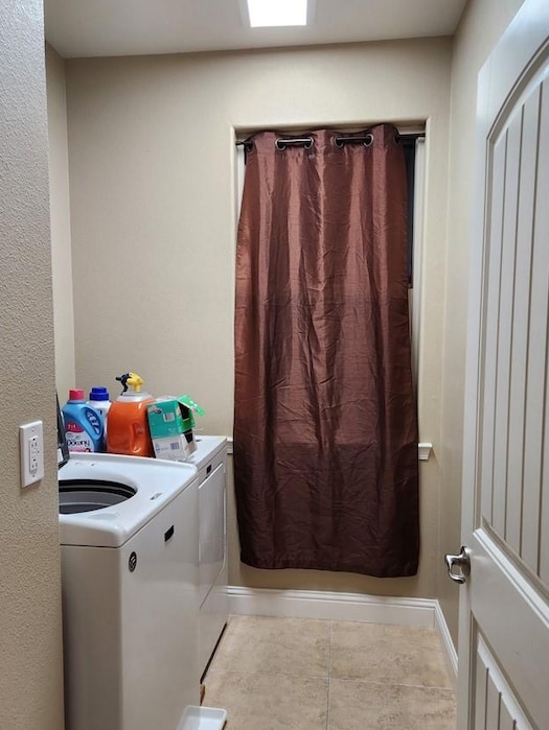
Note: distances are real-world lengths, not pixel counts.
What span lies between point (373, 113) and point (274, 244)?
734mm

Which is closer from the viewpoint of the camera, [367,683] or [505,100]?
[505,100]

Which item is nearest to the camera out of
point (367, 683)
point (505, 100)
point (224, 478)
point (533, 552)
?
point (533, 552)

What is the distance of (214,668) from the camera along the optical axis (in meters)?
2.10

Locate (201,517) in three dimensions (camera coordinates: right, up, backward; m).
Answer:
(-0.29, -0.60, -1.99)

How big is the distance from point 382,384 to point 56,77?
82.4 inches

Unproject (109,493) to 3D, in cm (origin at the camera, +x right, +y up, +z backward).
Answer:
(-51, -40, -157)

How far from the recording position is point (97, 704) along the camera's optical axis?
113cm

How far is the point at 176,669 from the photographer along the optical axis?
1.48m

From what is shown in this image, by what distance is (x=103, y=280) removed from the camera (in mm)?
2571

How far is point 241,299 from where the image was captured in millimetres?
2462

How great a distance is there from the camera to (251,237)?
2.47 meters

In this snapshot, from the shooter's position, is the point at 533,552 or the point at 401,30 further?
the point at 401,30

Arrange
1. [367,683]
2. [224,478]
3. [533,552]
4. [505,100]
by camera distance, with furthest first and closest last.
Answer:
[224,478] > [367,683] > [505,100] > [533,552]

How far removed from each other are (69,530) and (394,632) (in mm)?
1849

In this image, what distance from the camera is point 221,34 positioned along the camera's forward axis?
7.58 feet

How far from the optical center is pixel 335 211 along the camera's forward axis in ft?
7.91

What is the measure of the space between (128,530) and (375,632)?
174 centimetres

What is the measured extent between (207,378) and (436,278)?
1188 millimetres

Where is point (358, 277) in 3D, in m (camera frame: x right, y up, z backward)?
(0.38, 0.40, -2.39)

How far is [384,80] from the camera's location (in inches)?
93.6

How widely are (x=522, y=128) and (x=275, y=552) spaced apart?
2.12m
